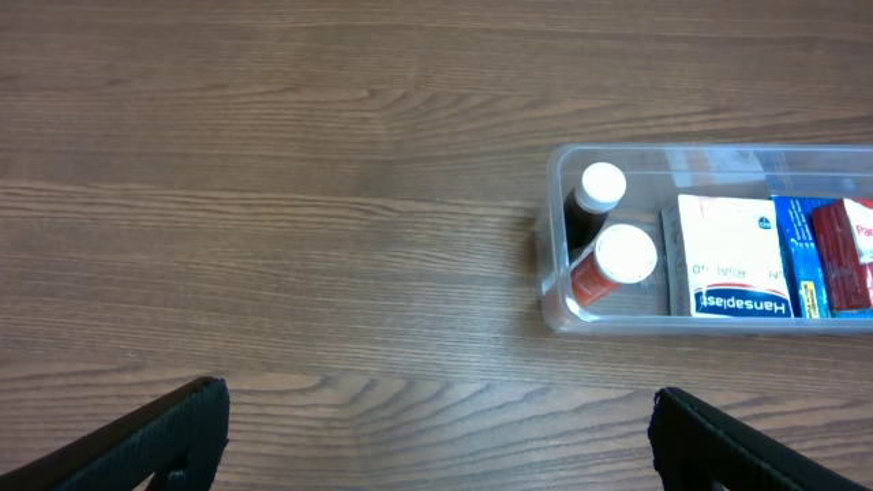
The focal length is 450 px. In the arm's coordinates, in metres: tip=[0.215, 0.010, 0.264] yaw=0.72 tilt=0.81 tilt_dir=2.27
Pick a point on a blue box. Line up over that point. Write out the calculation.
Blue box: at (800, 259)
Going straight down, the gripper lands at: (427, 408)
Offset right in the picture ~ 0.303 m
Offset up in the picture ~ 0.115 m
Picture right, in the arm's axes = (cos(yaw), sin(yaw)) = (cos(0.72), sin(0.72)) = (0.752, 0.659)
Picture up, in the arm's axes = (-sin(yaw), cos(yaw)) = (-0.659, 0.752)
Move = offset right * picture right + offset up * picture up = 0.303 * (0.752, 0.659) + 0.115 * (-0.659, 0.752) = (0.152, 0.286) m
Target = tip + move = (0.215, 0.010) + (0.152, 0.286) = (0.367, 0.296) m
Distance to move = sqrt(0.152**2 + 0.286**2) = 0.324 m
Lined up to begin with (within 0.02 m)? 0.324 >= 0.02, so no
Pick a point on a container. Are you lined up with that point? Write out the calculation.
Container: at (684, 154)
Going straight down, the gripper lands at: (427, 408)
Offset right in the picture ~ 0.187 m
Offset up in the picture ~ 0.177 m
Picture right, in the arm's axes = (cos(yaw), sin(yaw)) = (cos(0.72), sin(0.72)) = (0.752, 0.659)
Picture up, in the arm's axes = (-sin(yaw), cos(yaw)) = (-0.659, 0.752)
Move = offset right * picture right + offset up * picture up = 0.187 * (0.752, 0.659) + 0.177 * (-0.659, 0.752) = (0.024, 0.256) m
Target = tip + move = (0.215, 0.010) + (0.024, 0.256) = (0.239, 0.266) m
Distance to move = sqrt(0.024**2 + 0.256**2) = 0.257 m
Lined up (within 0.02 m)? 0.257 >= 0.02, so no
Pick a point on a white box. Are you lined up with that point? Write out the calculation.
White box: at (729, 259)
Going straight down, the gripper lands at: (427, 408)
Offset right in the picture ~ 0.240 m
Offset up in the picture ~ 0.113 m
Picture right, in the arm's axes = (cos(yaw), sin(yaw)) = (cos(0.72), sin(0.72)) = (0.752, 0.659)
Picture up, in the arm's axes = (-sin(yaw), cos(yaw)) = (-0.659, 0.752)
Move = offset right * picture right + offset up * picture up = 0.240 * (0.752, 0.659) + 0.113 * (-0.659, 0.752) = (0.106, 0.243) m
Target = tip + move = (0.215, 0.010) + (0.106, 0.243) = (0.321, 0.253) m
Distance to move = sqrt(0.106**2 + 0.243**2) = 0.265 m
Lined up (within 0.02 m)? 0.265 >= 0.02, so no
